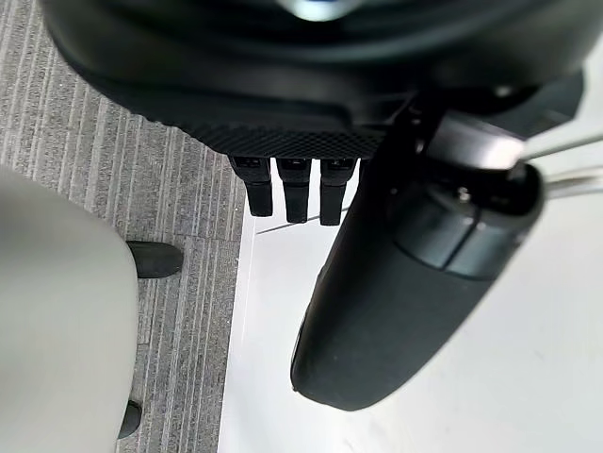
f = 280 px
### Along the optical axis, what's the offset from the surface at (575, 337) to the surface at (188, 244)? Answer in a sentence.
The surface at (188, 244) is 0.470m farther back.

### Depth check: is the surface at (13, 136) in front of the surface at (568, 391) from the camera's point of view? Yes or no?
No

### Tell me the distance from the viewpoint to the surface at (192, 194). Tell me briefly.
0.596m from the camera.

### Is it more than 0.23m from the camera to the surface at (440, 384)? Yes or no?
No

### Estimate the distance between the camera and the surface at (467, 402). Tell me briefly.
Around 0.157m.

